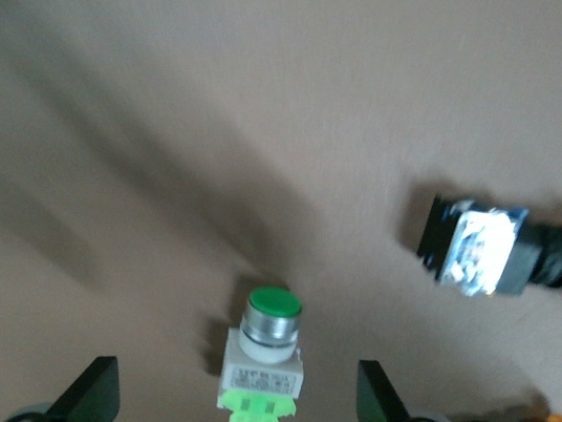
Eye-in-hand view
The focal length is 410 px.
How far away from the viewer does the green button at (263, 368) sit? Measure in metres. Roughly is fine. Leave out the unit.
0.18
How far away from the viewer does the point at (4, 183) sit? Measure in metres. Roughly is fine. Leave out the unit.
0.18
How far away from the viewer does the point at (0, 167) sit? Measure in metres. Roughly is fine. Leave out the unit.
0.17
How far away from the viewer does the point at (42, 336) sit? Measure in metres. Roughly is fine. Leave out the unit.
0.20
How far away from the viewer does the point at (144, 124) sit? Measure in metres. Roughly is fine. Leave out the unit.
0.17
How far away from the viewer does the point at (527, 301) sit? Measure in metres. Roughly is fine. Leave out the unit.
0.21
